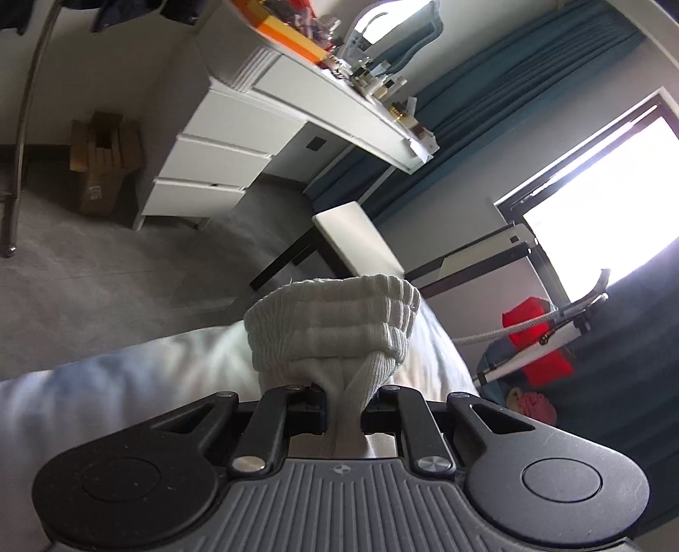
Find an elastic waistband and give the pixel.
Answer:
[335,322]

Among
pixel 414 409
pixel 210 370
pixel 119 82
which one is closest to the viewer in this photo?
pixel 414 409

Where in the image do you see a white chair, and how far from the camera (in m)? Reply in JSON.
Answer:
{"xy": [356, 242], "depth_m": 1.142}

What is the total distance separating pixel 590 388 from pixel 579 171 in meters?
1.184

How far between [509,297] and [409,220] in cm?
72.2

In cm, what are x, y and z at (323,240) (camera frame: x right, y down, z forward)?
(-5.9, -19.2, 105.5)

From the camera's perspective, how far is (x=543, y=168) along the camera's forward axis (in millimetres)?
1364

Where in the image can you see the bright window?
[607,203]

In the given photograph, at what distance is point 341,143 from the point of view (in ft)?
5.532

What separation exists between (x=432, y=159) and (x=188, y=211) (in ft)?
4.133

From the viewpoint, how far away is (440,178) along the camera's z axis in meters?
1.606

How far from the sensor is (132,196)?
101.5 centimetres

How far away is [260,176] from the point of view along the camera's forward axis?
1.632 metres

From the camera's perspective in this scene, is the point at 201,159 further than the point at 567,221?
No

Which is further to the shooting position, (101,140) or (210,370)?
(101,140)

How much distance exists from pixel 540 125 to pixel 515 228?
2.865 ft

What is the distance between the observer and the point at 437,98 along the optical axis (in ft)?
4.819

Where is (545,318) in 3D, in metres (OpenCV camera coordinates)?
(0.770, 0.076, 1.016)

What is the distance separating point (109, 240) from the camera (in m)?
0.881

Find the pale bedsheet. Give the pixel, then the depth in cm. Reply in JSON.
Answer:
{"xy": [127, 373], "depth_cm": 22.3}

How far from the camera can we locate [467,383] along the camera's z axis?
2.056 ft
